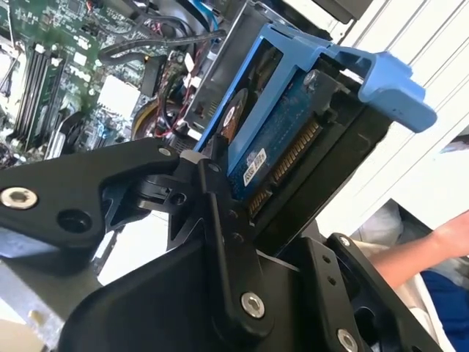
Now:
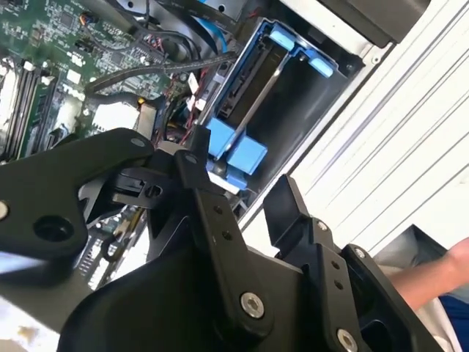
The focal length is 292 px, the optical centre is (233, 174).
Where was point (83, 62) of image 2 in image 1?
[88, 45]
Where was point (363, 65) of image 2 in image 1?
[331, 38]
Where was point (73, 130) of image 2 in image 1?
[79, 108]
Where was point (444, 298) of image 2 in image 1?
[425, 273]
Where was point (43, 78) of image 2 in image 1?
[53, 60]
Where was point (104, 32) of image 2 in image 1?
[108, 17]
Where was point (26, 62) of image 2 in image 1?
[37, 45]
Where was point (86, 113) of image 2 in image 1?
[92, 93]
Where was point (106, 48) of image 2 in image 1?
[110, 32]
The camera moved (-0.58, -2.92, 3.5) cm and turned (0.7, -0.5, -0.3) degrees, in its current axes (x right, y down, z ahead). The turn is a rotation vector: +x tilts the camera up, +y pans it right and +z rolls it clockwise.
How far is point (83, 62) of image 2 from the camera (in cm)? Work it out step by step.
Match in image 1: (88, 45)
Lens distortion: small
With the camera's turn undone = (88, 45) rotated by (-0.7, 0.5, 0.3) degrees = (93, 49)
Parallax in y = 49 - 62 = -13 px
Pixels from centre = 49 - 174 = -125 px
Depth = (focal length * move down - pixels from centre * move ahead) / parallax = (292 * (-2.92) - (-125) * 3.5) / (-13) = (-852.64 - (-437.5)) / (-13) = -415.14 / (-13) = 31.9 cm
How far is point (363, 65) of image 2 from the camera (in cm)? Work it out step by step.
Match in image 1: (331, 38)
Lens distortion: small
With the camera's turn undone = (331, 38) rotated by (-0.7, 0.5, 0.3) degrees = (334, 42)
Parallax in x = 334 - 363 = -29 px
Pixels from centre = 334 - 233 = 101 px
Depth = (focal length * move right - pixels from centre * move ahead) / parallax = (292 * (-0.58) - 101 * 3.5) / (-29) = (-169.36 - 353.5) / (-29) = -522.86 / (-29) = 18.0 cm
